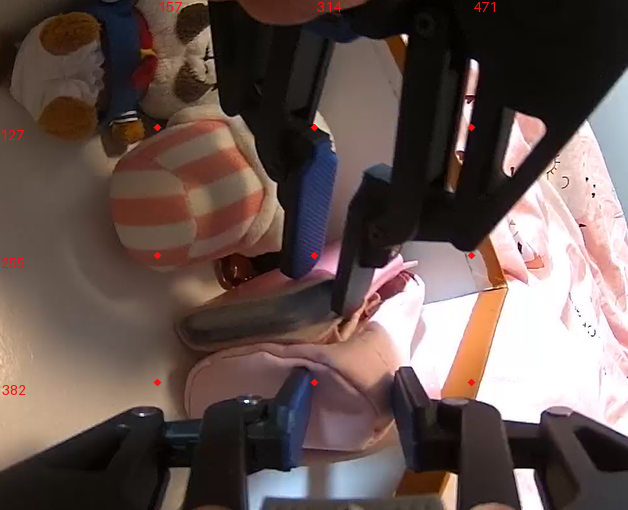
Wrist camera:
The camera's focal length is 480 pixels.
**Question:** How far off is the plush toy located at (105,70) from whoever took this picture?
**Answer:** 16.5 cm from the camera.

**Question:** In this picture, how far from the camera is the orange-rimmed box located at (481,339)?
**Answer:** Maybe 18.0 cm.

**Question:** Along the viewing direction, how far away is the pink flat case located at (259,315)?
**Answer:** Approximately 17.3 cm.

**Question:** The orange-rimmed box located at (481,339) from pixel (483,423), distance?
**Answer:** roughly 9.8 cm

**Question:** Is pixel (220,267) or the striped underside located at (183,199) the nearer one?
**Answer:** Closer: the striped underside located at (183,199)

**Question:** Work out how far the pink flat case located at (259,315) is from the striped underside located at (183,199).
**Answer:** I'd say 4.9 cm.

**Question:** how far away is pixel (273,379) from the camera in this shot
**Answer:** It's about 15.5 cm away.

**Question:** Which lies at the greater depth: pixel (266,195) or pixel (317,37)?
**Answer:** Pixel (266,195) is more distant.

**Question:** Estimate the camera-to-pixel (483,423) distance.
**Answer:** It's about 8.7 cm away.

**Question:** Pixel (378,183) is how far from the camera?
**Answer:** 13.5 cm, roughly.

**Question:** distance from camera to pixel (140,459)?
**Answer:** The depth is 7.4 cm.

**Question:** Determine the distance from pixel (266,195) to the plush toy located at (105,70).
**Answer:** Roughly 8.3 cm.

